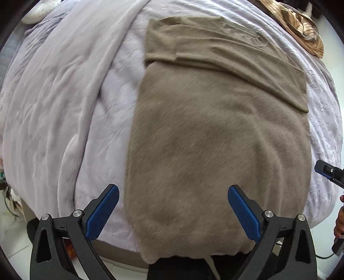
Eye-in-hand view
> Compute the depth of the lilac bed cover at (64, 97) in camera coordinates.
[a] 38.4 centimetres
[b] 10.2 centimetres
[c] 19.9 centimetres
[c] 19.9 centimetres
> Check: the point at (209, 110) nearer than 40 centimetres to camera?
[a] Yes
[b] No
[a] Yes
> How far into the scene is the point at (274, 129), counting from the camera?
[a] 19.8 centimetres
[b] 11.9 centimetres
[a] 19.8 centimetres
> How far is the lilac bed cover at (64, 97) away from the point at (213, 60)?
[a] 15.2 centimetres
[b] 31.6 centimetres
[b] 31.6 centimetres
> Work out how far the point at (169, 82) is from the camera's viewpoint.
[a] 9.7 centimetres
[b] 42.6 centimetres
[c] 4.6 centimetres
[d] 20.3 centimetres
[d] 20.3 centimetres
> Give me the range from the camera to the point at (109, 103).
[a] 20.8 centimetres
[b] 12.9 centimetres
[a] 20.8 centimetres
